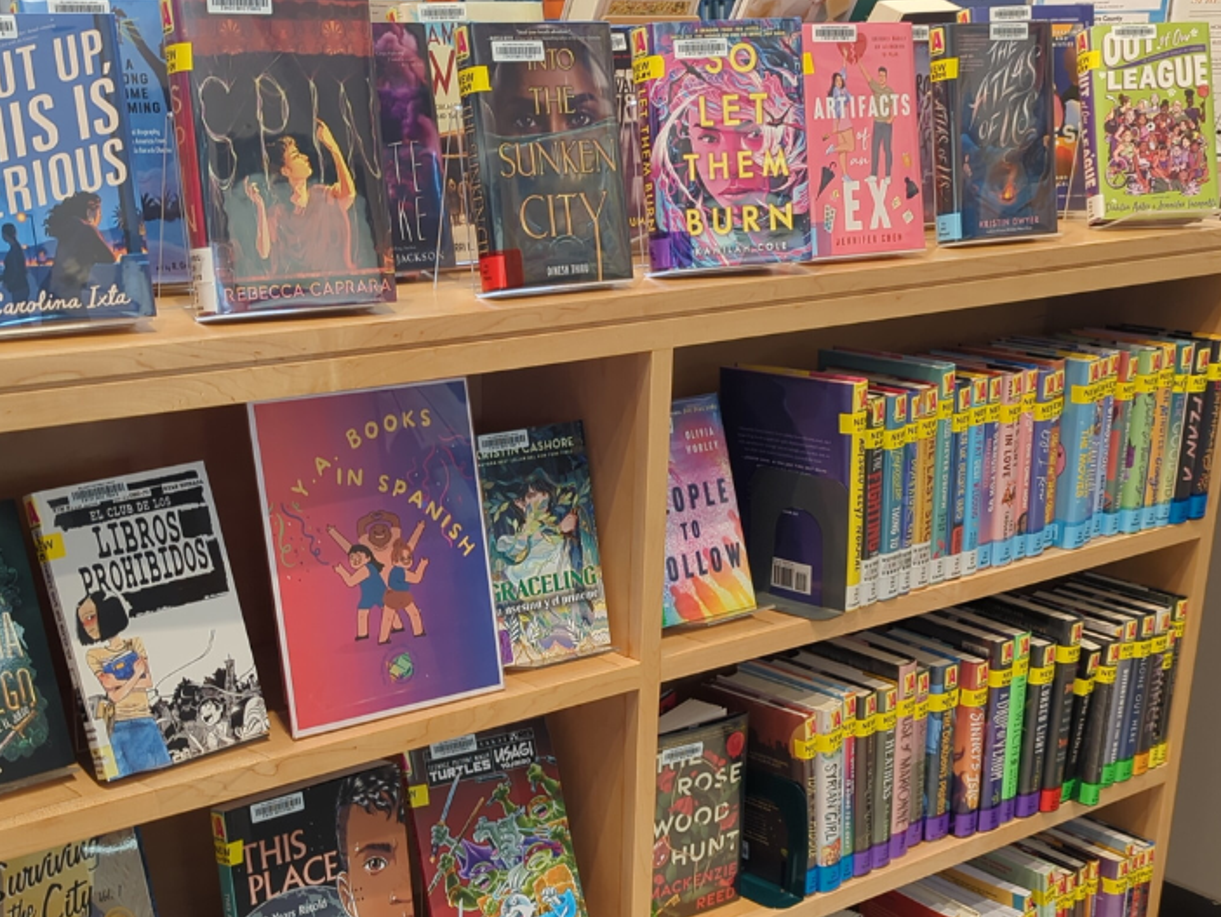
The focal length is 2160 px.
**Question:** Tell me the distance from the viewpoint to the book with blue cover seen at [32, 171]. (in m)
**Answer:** 1.49 m

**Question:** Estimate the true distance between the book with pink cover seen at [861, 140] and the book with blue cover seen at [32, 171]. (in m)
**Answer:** 0.74 m

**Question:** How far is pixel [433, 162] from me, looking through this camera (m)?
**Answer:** 1.73 m

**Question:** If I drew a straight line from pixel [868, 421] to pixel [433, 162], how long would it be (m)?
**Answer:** 0.46 m

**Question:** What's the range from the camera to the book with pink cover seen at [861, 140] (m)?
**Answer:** 1.83 m

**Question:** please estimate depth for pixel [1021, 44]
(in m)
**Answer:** 1.95 m

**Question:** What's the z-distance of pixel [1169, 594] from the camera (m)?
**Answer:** 2.21 m

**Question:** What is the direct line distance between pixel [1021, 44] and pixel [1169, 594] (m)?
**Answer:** 0.61 m

